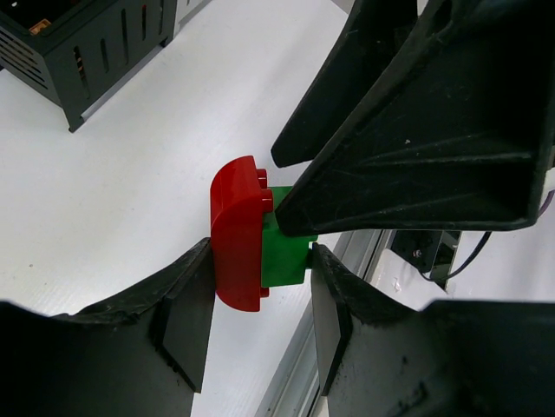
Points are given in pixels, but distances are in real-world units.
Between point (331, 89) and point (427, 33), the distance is 74 mm.
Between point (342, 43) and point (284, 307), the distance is 331 mm.
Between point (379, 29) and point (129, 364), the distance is 152 mm.
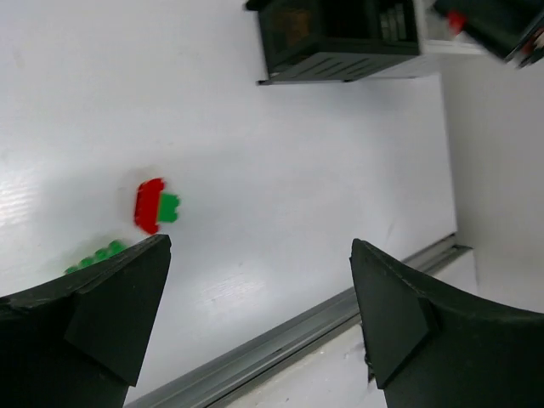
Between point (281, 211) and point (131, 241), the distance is 209 mm.
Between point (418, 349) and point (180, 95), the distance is 392 mm.
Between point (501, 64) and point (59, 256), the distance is 806 mm.
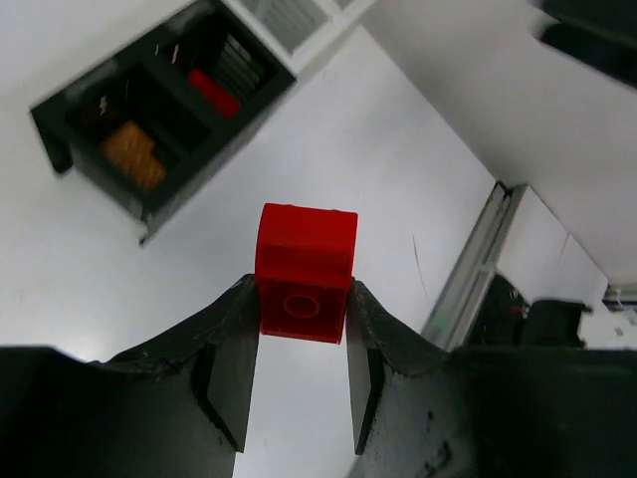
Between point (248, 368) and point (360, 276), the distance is 400 mm.
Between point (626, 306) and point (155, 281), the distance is 828 mm.
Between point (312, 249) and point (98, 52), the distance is 416 mm.
